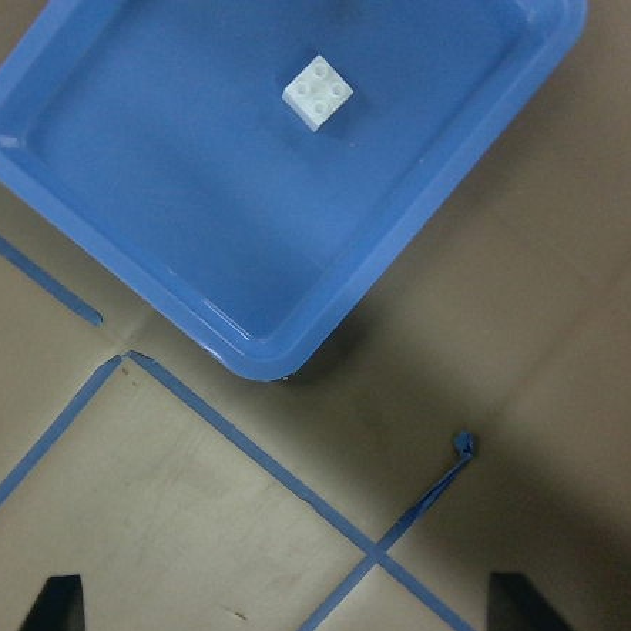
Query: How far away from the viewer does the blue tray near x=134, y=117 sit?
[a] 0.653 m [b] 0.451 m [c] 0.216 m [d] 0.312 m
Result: b
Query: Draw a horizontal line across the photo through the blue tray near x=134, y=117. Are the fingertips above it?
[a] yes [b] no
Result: b
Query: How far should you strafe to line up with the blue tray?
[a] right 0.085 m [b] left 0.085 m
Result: b
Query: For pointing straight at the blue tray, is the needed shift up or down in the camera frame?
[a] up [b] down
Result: a
